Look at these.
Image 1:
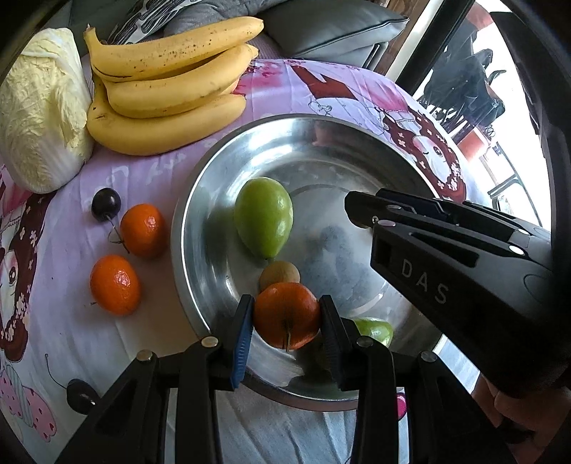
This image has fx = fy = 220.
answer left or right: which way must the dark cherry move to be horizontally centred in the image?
right
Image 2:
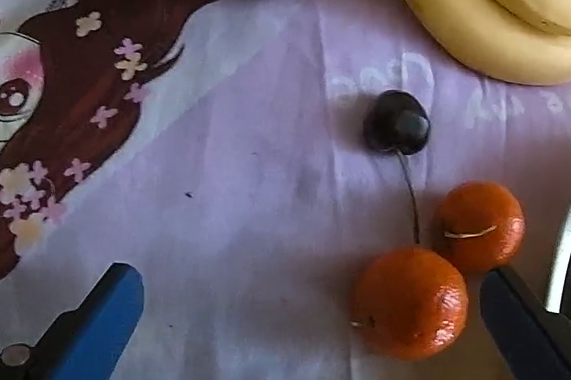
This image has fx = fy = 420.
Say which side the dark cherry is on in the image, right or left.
right
